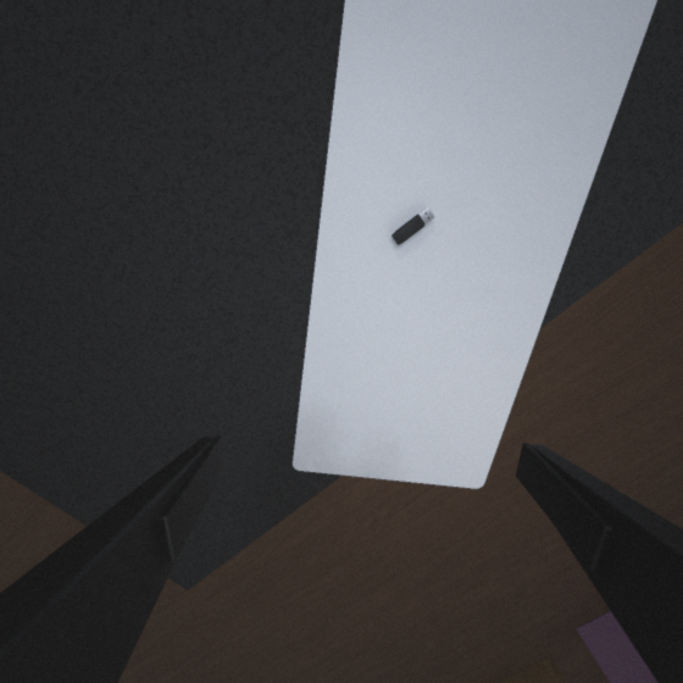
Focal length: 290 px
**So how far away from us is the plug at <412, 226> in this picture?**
around 0.289 m

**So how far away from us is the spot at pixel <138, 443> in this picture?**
around 0.370 m

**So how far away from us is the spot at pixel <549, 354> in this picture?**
around 1.094 m

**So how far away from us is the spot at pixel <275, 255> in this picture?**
around 0.305 m

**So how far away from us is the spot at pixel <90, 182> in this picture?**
around 0.281 m

